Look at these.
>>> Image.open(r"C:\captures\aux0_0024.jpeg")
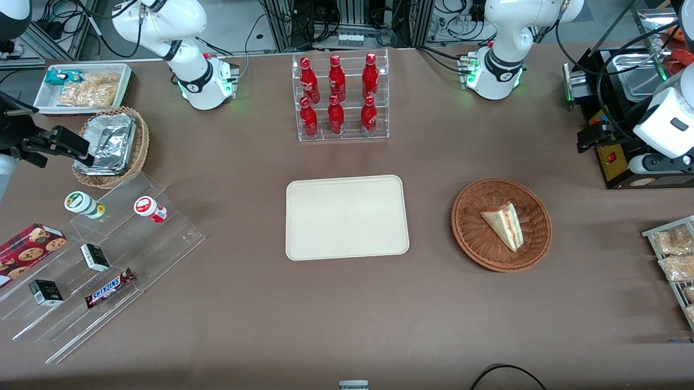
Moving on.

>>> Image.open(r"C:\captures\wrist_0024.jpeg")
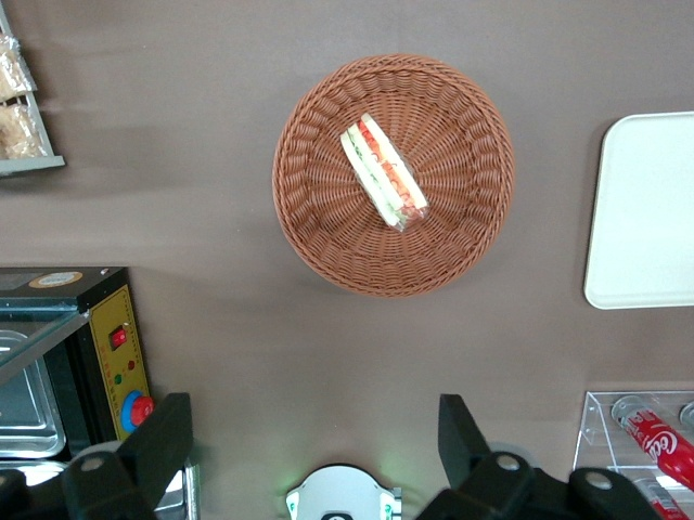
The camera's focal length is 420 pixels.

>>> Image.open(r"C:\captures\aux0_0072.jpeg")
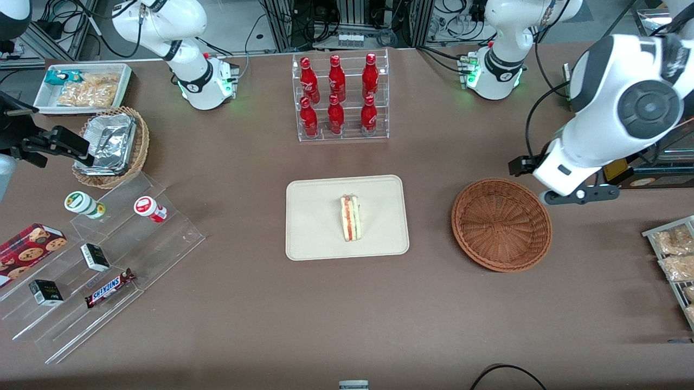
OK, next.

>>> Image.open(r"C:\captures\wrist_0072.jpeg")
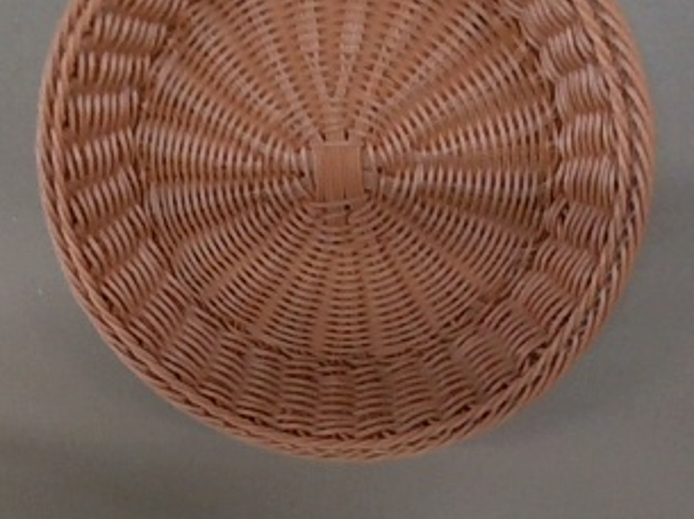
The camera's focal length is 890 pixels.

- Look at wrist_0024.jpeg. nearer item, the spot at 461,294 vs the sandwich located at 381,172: The sandwich located at 381,172
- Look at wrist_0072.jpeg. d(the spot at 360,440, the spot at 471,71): 19.4 cm
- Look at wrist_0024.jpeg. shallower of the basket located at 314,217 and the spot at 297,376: The basket located at 314,217
